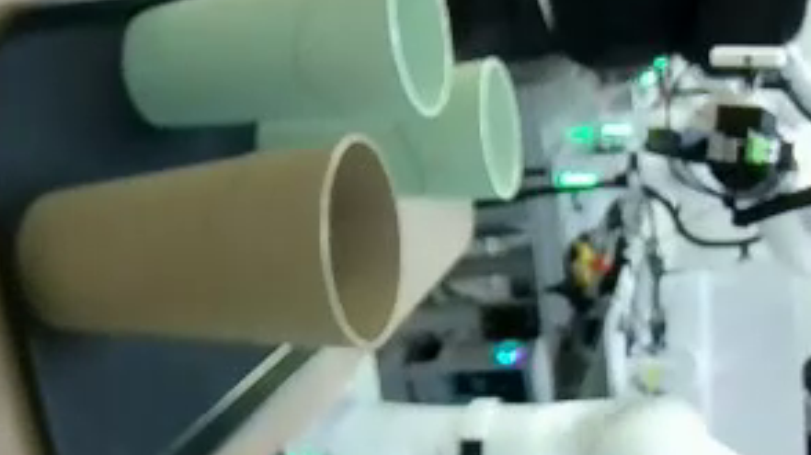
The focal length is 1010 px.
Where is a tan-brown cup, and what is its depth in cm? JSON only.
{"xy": [260, 246], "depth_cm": 38.0}
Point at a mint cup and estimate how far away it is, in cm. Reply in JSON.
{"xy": [340, 39], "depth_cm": 46.8}
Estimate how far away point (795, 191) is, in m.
0.891
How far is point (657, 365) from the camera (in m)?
2.334
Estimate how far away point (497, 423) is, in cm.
96.7
